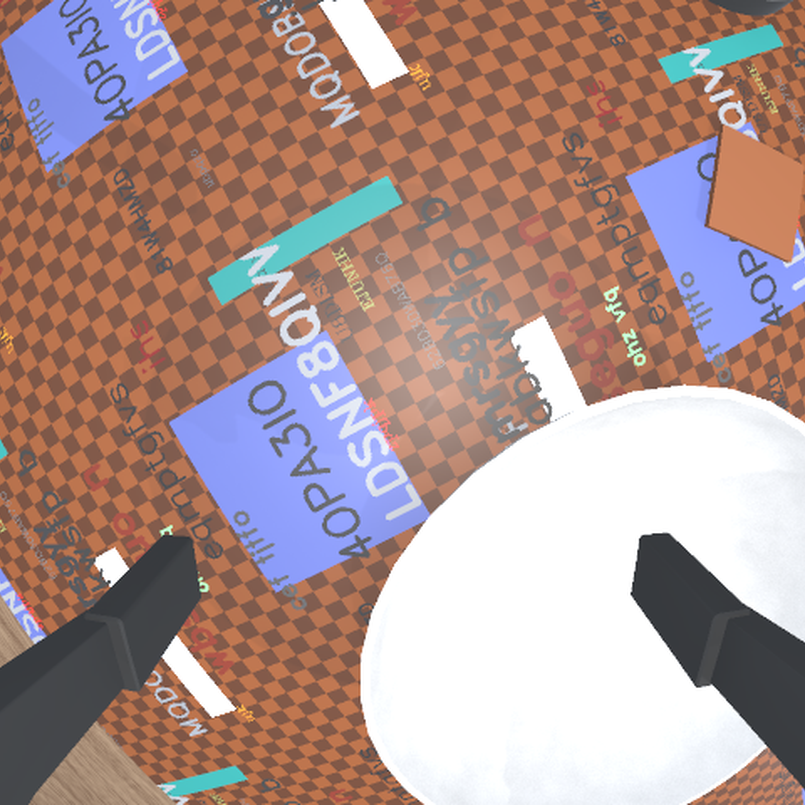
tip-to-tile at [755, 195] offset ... 14 centimeters to the right, 11 centimeters up and 9 centimeters forward.
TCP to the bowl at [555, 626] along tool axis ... 9 centimeters.
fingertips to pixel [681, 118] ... 20 centimeters.
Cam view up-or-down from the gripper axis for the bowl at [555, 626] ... Down.
